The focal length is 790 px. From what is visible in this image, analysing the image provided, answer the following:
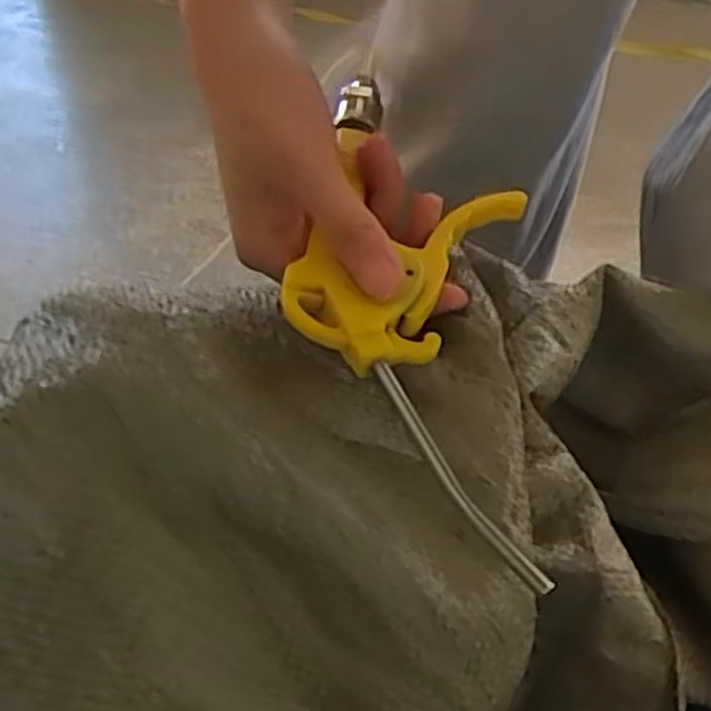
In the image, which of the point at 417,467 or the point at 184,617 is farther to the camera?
the point at 417,467

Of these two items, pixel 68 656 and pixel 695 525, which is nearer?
pixel 68 656

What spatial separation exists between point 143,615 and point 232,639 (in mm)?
32

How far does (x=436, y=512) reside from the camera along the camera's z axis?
260mm

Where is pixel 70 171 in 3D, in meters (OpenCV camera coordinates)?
(-0.429, -0.274, 1.206)

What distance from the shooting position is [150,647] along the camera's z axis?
221 mm

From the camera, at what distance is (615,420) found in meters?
0.360

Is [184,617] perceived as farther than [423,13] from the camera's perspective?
No

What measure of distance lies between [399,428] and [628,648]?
11.2cm

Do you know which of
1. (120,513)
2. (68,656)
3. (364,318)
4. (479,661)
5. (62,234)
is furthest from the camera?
(62,234)

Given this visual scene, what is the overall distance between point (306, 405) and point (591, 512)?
109mm

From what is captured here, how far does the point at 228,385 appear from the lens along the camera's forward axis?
0.280 m

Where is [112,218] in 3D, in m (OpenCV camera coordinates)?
(-0.338, -0.188, 1.114)

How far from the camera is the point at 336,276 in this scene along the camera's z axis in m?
0.282

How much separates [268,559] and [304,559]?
0.44 inches

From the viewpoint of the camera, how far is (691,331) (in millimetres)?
340

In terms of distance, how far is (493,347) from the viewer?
0.291 metres

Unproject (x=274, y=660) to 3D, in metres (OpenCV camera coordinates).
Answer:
(-0.026, 0.099, 0.245)

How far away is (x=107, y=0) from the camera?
1874 millimetres

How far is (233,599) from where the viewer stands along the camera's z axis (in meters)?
0.241

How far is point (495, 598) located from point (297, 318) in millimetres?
117

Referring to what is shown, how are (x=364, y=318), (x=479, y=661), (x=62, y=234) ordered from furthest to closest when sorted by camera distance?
(x=62, y=234), (x=364, y=318), (x=479, y=661)
